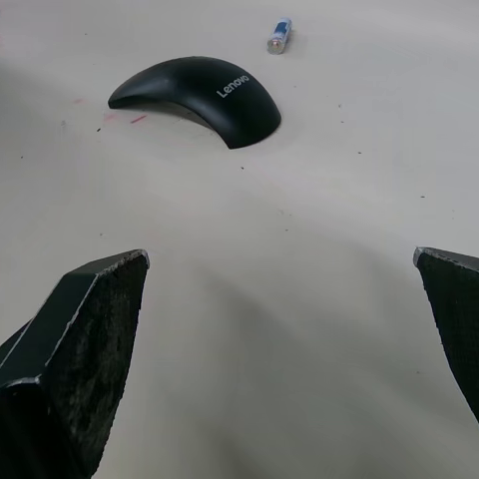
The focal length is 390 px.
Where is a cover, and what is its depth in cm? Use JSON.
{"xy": [200, 96], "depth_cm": 21.3}
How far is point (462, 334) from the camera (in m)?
0.080
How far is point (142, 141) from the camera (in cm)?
22.3
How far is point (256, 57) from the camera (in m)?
0.288
